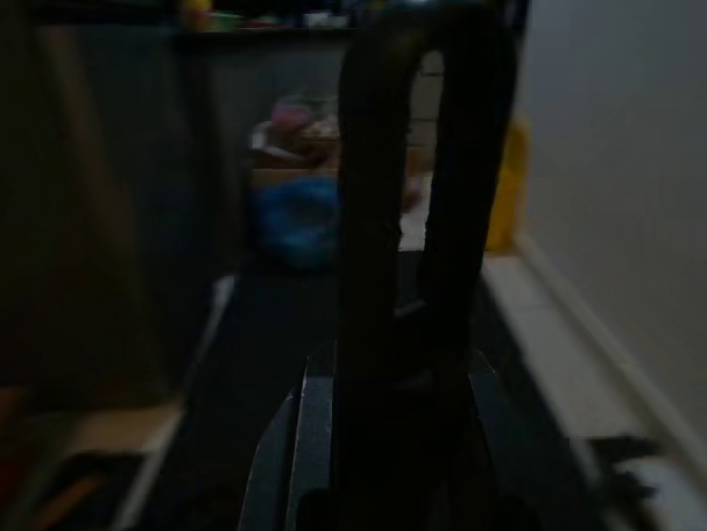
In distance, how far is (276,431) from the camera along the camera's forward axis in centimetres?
7.5

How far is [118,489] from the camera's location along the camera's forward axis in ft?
3.158

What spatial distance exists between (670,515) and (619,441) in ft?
0.635

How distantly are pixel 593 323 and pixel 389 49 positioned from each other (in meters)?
1.409

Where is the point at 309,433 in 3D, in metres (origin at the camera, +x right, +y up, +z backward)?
(-0.007, -0.025, -0.071)

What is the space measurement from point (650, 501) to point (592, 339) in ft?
1.591

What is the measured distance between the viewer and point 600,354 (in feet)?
4.151

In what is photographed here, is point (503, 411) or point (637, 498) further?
point (637, 498)

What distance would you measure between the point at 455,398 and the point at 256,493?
0.112 feet

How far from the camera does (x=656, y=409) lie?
105.1 cm

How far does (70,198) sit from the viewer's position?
890mm

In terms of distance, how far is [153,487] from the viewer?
0.967 metres

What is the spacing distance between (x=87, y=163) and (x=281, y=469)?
37.97 inches

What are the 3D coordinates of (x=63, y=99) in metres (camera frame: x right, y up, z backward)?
(-0.515, 0.295, -0.830)

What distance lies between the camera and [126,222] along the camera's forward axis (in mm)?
924

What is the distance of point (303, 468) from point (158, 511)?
1033 millimetres

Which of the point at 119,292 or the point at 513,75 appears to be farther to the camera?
the point at 119,292

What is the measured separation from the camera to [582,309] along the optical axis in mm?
1363

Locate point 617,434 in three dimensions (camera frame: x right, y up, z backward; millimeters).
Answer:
(595, -382, -1072)

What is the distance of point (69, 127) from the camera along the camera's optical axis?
0.847 m

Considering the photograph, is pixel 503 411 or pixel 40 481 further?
pixel 40 481

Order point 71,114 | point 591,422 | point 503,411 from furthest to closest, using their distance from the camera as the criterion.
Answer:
point 591,422 → point 71,114 → point 503,411

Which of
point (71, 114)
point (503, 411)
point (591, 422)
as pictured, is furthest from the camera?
point (591, 422)
